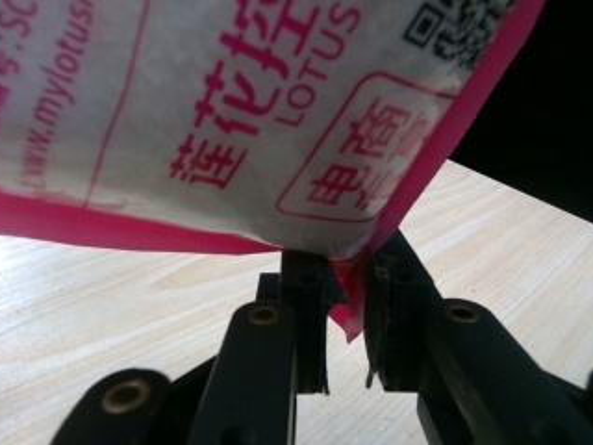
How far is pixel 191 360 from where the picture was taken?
6.26 inches

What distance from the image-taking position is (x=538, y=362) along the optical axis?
0.575 ft

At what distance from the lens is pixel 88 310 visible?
6.92 inches

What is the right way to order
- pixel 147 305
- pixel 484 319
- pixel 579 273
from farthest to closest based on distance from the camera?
1. pixel 579 273
2. pixel 147 305
3. pixel 484 319

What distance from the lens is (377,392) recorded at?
156 mm

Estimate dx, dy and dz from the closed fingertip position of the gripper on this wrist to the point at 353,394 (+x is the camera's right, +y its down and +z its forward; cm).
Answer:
(1.0, 5.9, 4.1)

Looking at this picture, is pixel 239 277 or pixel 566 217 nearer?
pixel 239 277

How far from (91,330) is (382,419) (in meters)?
0.12

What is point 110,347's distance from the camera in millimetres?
161

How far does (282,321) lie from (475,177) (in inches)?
12.09

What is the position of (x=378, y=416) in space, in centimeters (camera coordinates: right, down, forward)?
(3.1, 7.2, 14.8)

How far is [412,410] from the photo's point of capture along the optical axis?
151 mm

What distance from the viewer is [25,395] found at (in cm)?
14.2

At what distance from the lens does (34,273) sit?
0.19 metres

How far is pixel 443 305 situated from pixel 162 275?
0.16 metres

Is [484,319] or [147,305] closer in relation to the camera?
[484,319]

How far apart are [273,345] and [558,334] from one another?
185mm

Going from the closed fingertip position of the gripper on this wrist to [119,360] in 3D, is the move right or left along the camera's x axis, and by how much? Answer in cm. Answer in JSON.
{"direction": "left", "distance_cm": 8.1}

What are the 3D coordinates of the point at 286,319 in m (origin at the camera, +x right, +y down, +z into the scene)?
(-0.002, 0.017, 0.069)

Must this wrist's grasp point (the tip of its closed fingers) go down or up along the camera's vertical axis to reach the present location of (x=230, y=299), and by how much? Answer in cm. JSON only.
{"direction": "down", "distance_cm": 2.8}

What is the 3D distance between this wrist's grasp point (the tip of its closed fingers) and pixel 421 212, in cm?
17.7

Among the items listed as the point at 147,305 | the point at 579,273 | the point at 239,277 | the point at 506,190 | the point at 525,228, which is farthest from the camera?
the point at 506,190

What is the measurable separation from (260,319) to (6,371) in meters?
0.13

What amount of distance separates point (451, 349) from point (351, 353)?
0.377 ft

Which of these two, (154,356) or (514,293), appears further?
(514,293)

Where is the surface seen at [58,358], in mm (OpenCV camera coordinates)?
(-91, 52, 155)

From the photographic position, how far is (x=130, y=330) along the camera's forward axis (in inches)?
6.63
